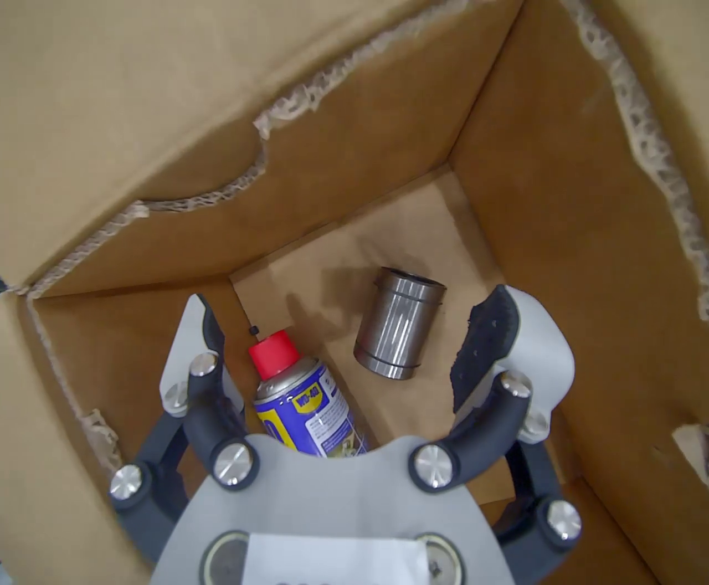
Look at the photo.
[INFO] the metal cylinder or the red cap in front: metal cylinder
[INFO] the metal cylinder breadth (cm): 4.6
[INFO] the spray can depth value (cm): 18.5
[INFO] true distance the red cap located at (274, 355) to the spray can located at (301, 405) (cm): 4.3
